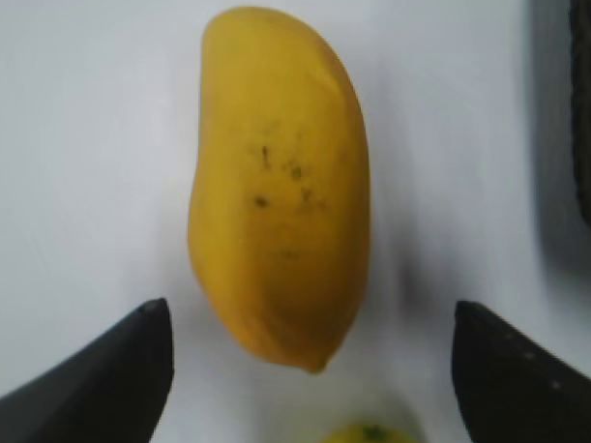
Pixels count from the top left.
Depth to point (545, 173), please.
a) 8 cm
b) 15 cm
b)
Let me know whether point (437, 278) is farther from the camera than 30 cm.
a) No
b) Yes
a)
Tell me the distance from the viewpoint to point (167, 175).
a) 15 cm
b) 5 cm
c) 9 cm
a)
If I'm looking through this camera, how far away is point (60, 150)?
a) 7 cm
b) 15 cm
b)
